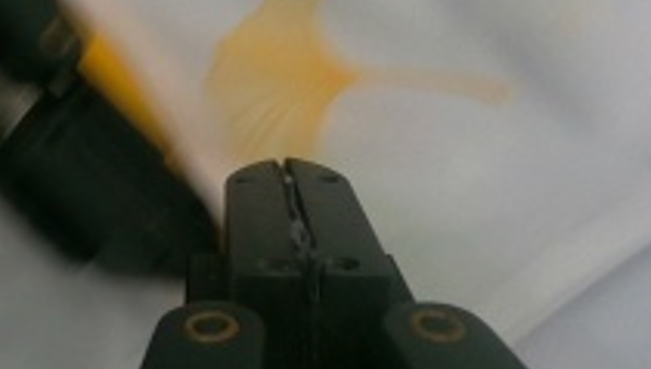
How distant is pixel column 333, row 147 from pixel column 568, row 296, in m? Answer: 0.052 meters.
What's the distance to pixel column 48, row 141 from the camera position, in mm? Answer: 103 millimeters.
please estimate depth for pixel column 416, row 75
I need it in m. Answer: 0.146 meters.
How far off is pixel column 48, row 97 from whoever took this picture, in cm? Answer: 10.8 centimeters.
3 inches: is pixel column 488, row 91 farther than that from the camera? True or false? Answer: True.
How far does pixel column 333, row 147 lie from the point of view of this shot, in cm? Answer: 14.0 centimeters.
